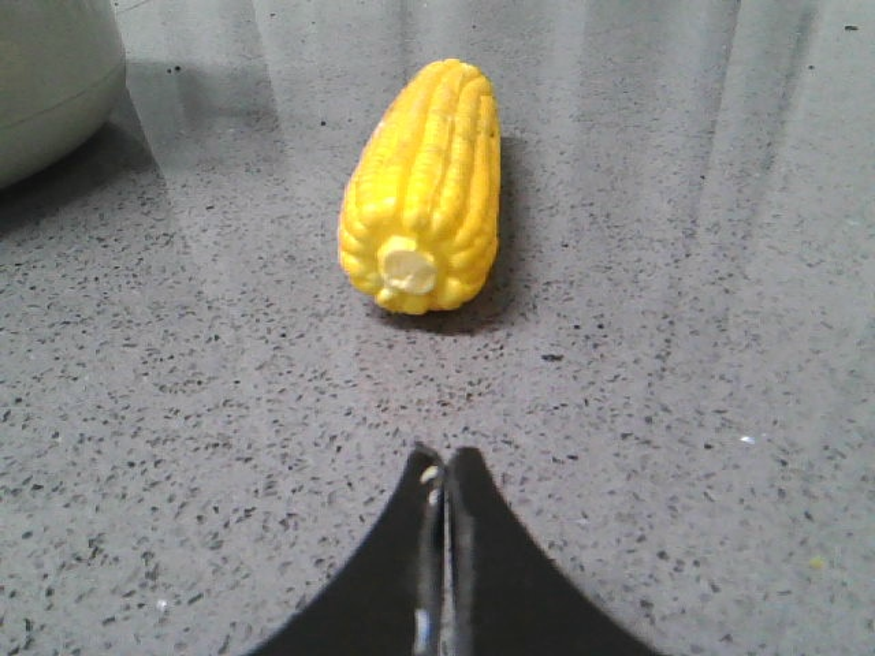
To point right at the corn, I need to shift 7 mm left and 26 mm up.
The approach depth from the fingertips to the corn is about 90 mm.
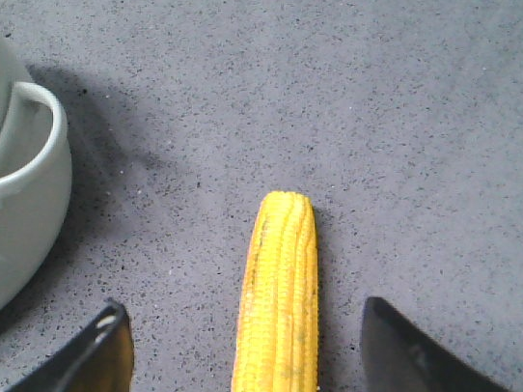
To point right at the pot at (0, 152), I need to shift 129 mm left and 8 mm up.
The approach depth from the fingertips to the pot at (0, 152) is about 154 mm.
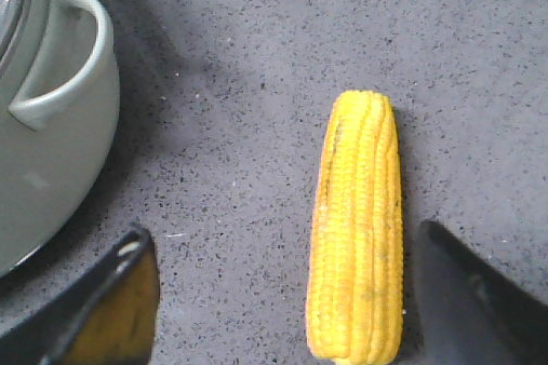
To point right at the corn at (356, 264), I need to shift 39 mm right and 95 mm down.
The approach depth from the fingertips to the pot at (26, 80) is about 146 mm.
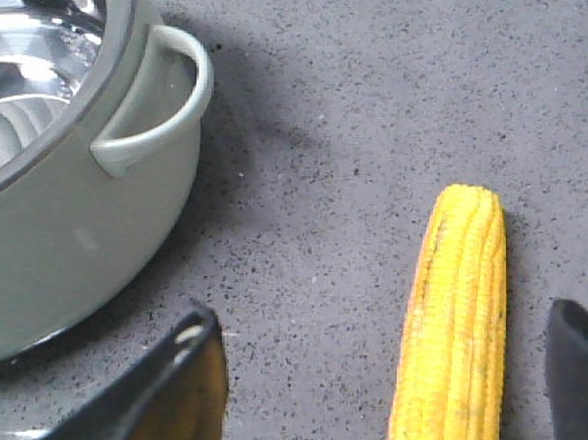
To point right at the pot at (74, 104), I need to shift 125 mm left and 1 mm up.
The approach depth from the fingertips to the corn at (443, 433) is about 129 mm.
